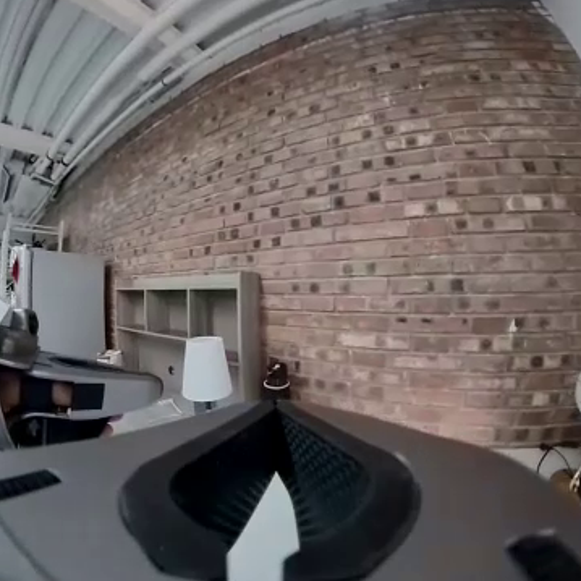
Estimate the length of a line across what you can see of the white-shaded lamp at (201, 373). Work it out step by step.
Actual size ~ 13.5 cm
Edge pixels: (183, 373), (229, 373)
Apparent size = 229 - 183 = 46 px
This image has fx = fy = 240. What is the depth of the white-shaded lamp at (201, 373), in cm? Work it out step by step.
Depth = focal length * actual size / apparent size = 240 * 13.5 / 46 = 70.4 cm
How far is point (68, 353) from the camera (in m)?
1.225
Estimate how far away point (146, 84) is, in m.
1.109
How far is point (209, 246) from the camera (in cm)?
107.0
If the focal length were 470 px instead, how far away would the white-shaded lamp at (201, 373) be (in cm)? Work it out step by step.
Depth = focal length * actual size / apparent size = 470 * 13.5 / 46 = 137.9 cm
